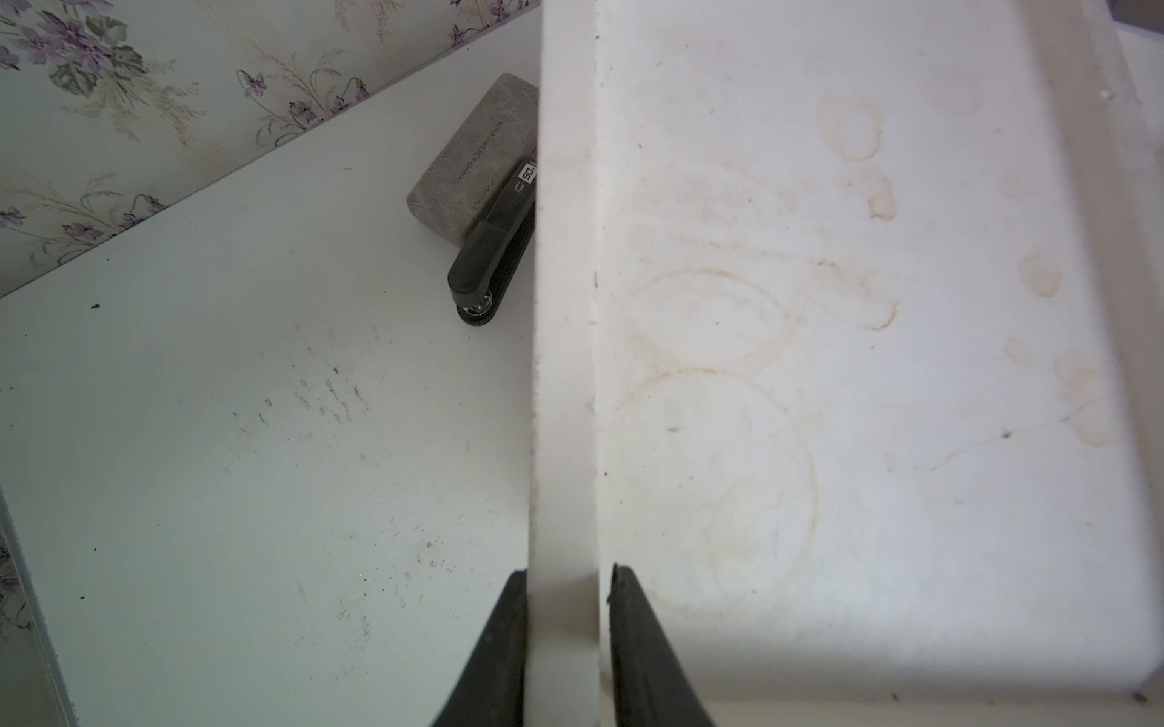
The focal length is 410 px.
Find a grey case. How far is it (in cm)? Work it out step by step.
Location: (495, 137)
Edges: (453, 135), (508, 177)
Size in the image = √((508 − 453)² + (177 − 135)²) = 69 px
Real size ≈ 6.5 cm
Depth = focal length × real size / size in the image = 410 × 6.5 / 69 = 38.6 cm
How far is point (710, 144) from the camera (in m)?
0.13
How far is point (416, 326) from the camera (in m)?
0.38
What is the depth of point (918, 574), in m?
0.11
